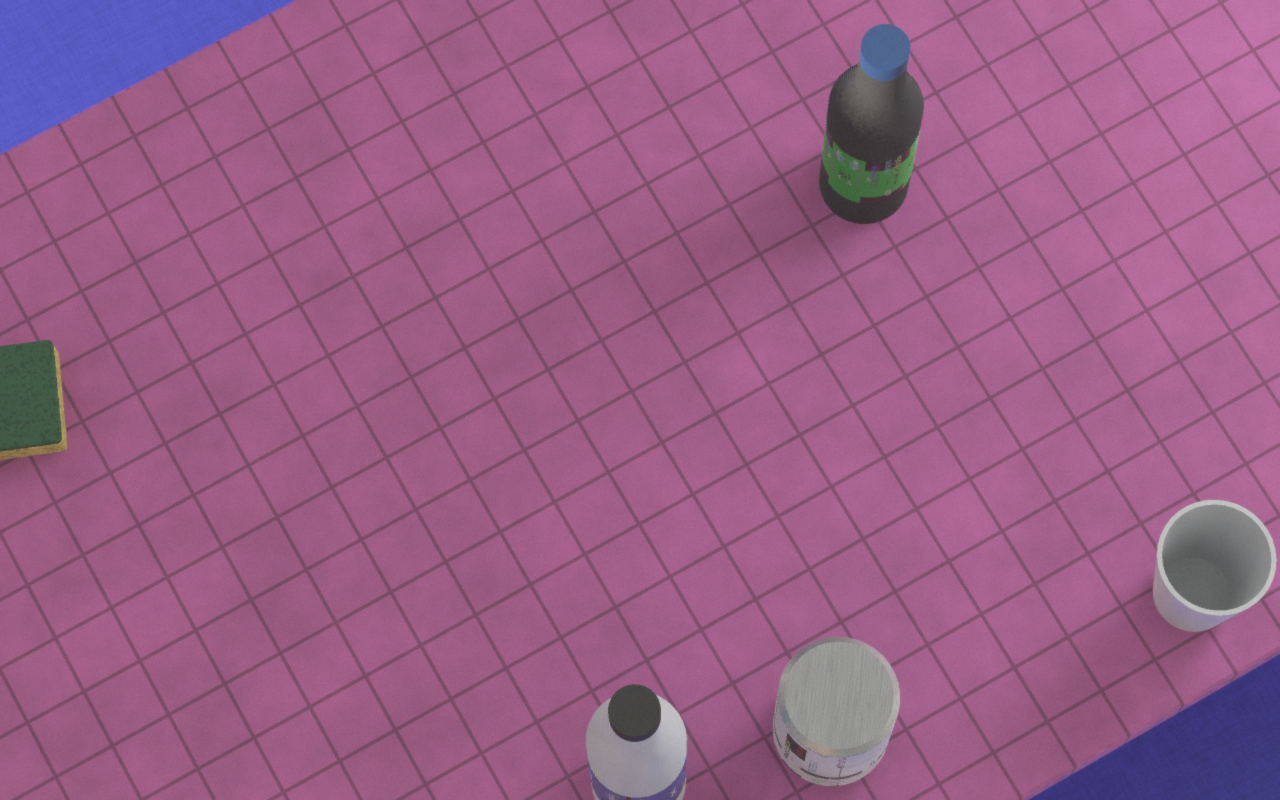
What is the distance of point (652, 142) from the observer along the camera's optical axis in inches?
85.63

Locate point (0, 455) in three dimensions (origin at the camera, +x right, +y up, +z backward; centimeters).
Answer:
(-41.6, -3.6, -210.5)

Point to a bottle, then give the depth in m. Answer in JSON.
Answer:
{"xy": [872, 130], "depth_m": 2.011}

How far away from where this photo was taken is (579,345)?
213.4cm

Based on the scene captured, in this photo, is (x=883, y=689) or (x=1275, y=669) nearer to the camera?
(x=883, y=689)

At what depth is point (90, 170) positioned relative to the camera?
217.3cm

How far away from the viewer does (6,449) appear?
209.4cm

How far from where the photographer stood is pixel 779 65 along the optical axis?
219.0cm

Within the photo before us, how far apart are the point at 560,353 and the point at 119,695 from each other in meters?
0.362

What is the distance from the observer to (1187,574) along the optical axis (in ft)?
6.831

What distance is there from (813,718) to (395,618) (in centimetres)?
29.8

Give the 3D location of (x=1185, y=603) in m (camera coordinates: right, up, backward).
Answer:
(0.334, -0.125, -1.983)

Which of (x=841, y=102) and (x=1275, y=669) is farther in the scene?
(x=1275, y=669)

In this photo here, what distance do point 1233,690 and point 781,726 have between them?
0.905m

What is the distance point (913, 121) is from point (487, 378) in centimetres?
33.2

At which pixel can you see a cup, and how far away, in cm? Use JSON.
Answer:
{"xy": [1211, 564], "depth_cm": 208.4}

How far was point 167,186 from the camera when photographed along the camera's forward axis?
2.169 m

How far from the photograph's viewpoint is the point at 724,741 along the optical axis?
2.058m
